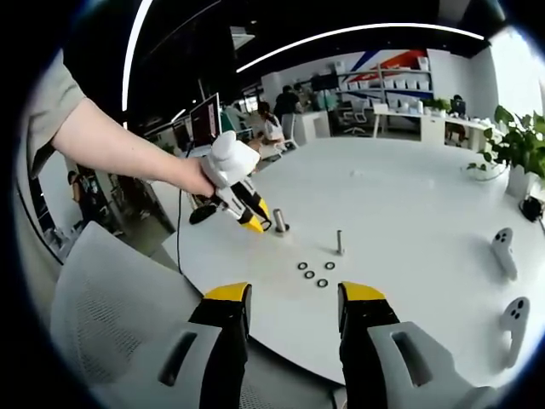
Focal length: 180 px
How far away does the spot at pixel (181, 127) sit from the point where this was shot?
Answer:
417.4 centimeters
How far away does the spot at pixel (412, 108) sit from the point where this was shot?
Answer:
217.6 centimeters
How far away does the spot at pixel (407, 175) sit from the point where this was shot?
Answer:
52.7 centimeters
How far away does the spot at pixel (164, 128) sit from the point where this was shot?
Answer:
403.9 centimeters
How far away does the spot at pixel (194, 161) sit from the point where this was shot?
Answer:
26.8 centimeters
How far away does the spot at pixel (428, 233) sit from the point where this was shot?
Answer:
30.4 centimeters
